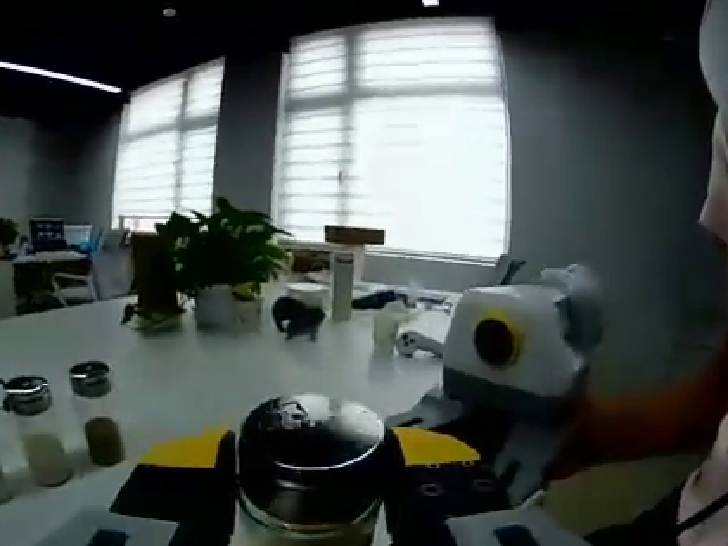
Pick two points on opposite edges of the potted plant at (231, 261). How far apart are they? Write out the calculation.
Physical size ≈ 31.4 cm
Opposite edges: (214, 213), (251, 319)
Apparent size = sqrt((251 - 214)^2 + (319 - 213)^2) = 112 px
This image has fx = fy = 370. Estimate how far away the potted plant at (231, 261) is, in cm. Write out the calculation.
Distance from the camera = focal length * physical size / apparent size = 370 * 31.4 / 112 = 103.7 cm
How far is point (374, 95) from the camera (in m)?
2.387
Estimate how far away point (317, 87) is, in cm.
258.9
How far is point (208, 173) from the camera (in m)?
3.142
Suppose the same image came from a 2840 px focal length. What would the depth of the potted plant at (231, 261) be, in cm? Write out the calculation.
Distance from the camera = focal length * physical size / apparent size = 2840 * 31.4 / 112 = 796.2 cm
